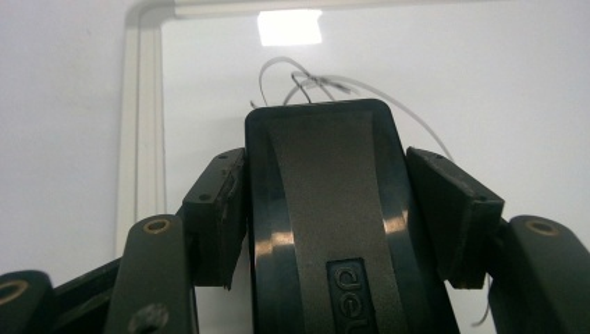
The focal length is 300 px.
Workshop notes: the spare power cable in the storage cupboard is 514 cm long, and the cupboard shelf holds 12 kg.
Question: What's the distance to the black eraser at (327, 209) from the camera position in cm?
Answer: 7.7 cm

Question: What is the distance between the camera and the spot at pixel (312, 95) in cm?
Answer: 15.6 cm

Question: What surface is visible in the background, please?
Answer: The background shows a glossy white board with a pale frame, set against a light wall.

Question: Tell me the distance between the black eraser at (327, 209) and the spot at pixel (397, 177). [cm]
Answer: 2.1 cm

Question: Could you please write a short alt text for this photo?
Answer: A robot gripper holds a dark block-shaped object in front of a white board with scribbles on it.

Question: Distance from camera: which is greater, the spot at pixel (365, 199) or the spot at pixel (14, 142)?
Answer: the spot at pixel (14, 142)

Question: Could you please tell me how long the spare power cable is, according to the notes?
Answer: 514 cm

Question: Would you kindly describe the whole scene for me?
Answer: Two black gripper fingers, one on each side, are holding a dark rectangular object with raised lettering on it. Behind it is a white board with a pale frame, marked with thin grey and dark curved lines. A bright patch of light reflects near the top of the board.

